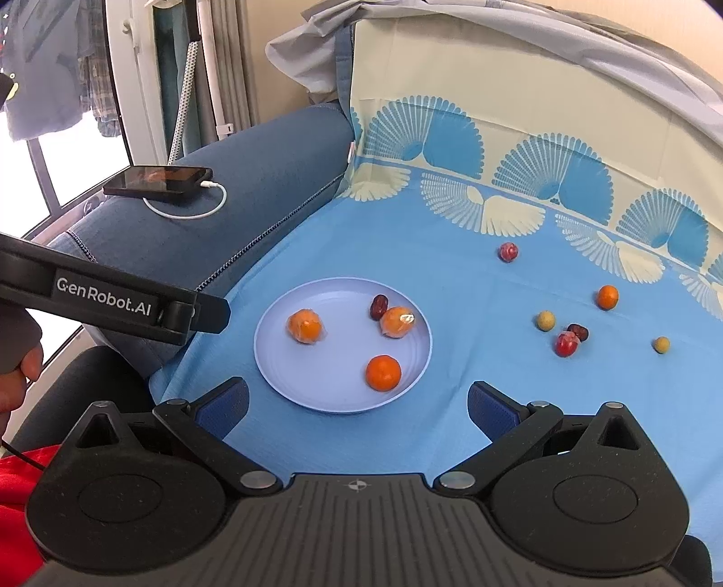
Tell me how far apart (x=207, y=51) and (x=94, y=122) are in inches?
64.14

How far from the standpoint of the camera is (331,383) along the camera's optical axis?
34.4 cm

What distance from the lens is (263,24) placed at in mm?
770

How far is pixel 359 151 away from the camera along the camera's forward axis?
0.69 metres

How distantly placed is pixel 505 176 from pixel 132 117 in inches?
43.75

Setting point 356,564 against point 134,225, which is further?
point 134,225

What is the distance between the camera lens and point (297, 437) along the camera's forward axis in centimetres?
30.3

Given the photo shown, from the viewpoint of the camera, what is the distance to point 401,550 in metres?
0.04

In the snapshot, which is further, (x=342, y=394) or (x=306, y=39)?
(x=306, y=39)

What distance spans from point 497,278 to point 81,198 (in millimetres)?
2451

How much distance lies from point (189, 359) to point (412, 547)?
0.36m

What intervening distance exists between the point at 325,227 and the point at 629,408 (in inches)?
21.19

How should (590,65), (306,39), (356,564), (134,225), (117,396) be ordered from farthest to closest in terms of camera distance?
(306,39)
(590,65)
(134,225)
(117,396)
(356,564)

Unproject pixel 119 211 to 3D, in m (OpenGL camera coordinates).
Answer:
(-0.291, 0.111, -0.325)

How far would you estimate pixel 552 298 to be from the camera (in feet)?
1.44

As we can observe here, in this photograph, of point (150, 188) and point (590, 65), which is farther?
point (590, 65)

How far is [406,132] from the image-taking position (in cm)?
64.3

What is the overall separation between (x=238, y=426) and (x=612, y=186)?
763 millimetres

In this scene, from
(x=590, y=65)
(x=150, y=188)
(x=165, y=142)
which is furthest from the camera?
(x=165, y=142)

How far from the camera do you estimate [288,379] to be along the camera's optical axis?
0.35 meters

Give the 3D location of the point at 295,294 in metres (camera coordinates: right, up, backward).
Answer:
(-0.079, 0.011, -0.418)

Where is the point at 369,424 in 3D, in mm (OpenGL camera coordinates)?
(10, -117, -312)

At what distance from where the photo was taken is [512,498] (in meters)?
0.05
